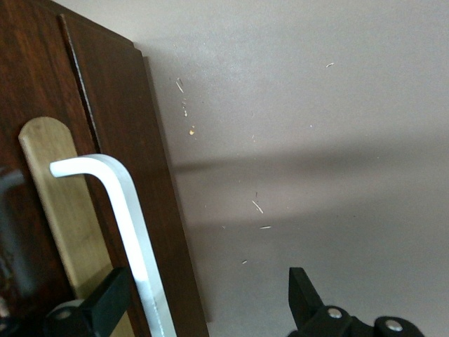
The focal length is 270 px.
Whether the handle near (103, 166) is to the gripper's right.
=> Nope
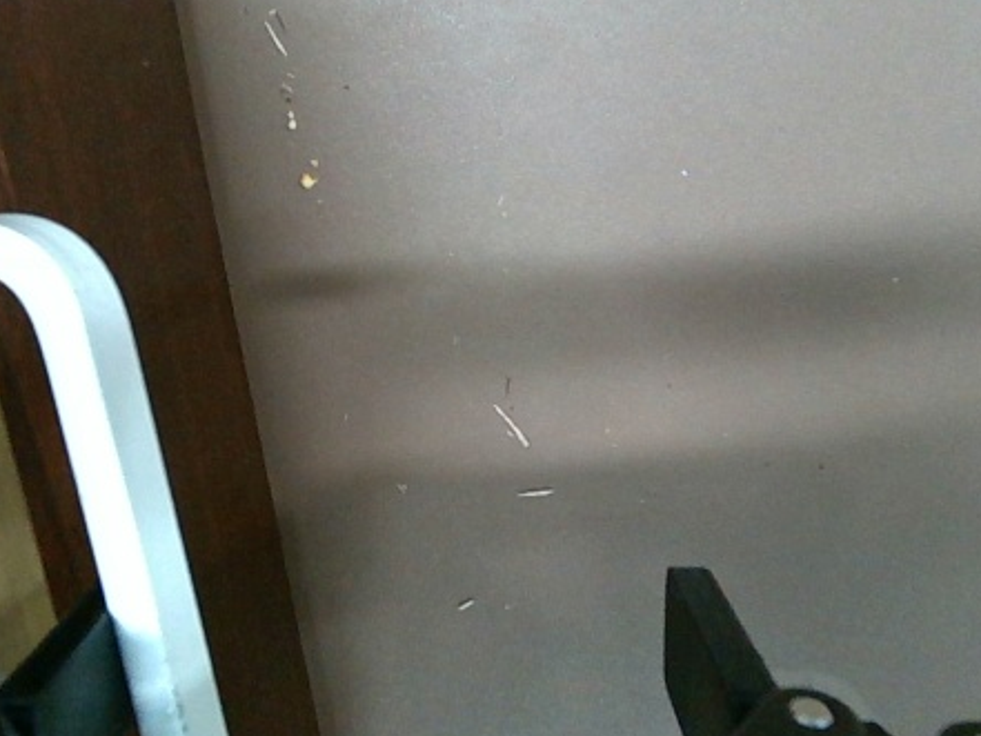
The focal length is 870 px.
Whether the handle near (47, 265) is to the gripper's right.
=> Nope
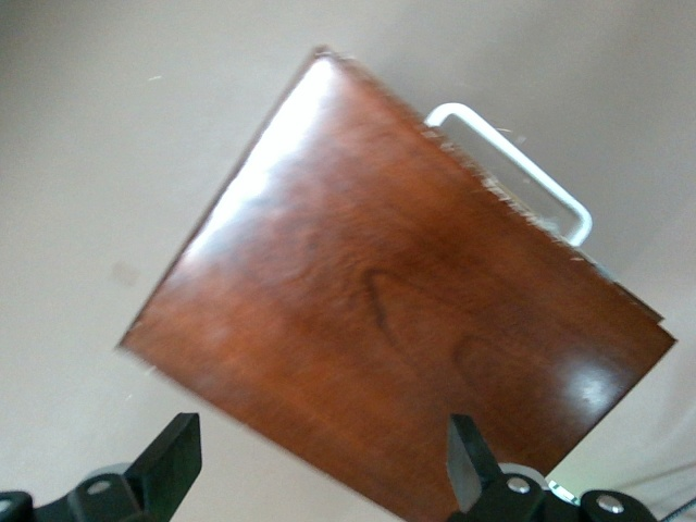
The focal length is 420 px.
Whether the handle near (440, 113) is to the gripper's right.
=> Yep
